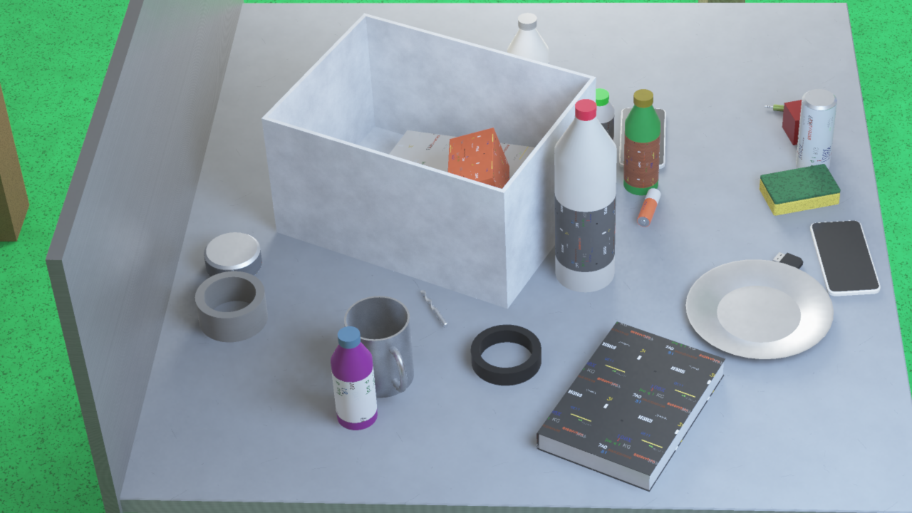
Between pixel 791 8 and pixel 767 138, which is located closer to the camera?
pixel 767 138

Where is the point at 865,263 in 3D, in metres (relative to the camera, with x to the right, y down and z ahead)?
(0.606, 0.010, 2.890)

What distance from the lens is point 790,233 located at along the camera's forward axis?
2.960 metres

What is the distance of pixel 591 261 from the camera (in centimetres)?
283.9

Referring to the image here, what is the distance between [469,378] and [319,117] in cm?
52.0

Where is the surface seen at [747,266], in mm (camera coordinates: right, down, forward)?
(432, 14, 2888)

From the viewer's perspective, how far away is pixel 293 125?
284.9 centimetres

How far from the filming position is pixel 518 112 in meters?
3.022

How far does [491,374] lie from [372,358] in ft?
0.622

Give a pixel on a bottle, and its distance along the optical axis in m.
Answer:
(353, 381), 2.624 m

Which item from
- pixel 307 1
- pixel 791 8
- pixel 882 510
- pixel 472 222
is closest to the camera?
pixel 882 510

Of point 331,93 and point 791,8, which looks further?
point 791,8

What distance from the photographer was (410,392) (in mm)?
2737

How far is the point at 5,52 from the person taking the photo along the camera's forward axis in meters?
4.622

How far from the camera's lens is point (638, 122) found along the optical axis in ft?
9.703

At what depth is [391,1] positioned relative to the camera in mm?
4720

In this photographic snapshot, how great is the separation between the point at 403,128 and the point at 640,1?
1650mm

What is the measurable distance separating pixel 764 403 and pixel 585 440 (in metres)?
0.269
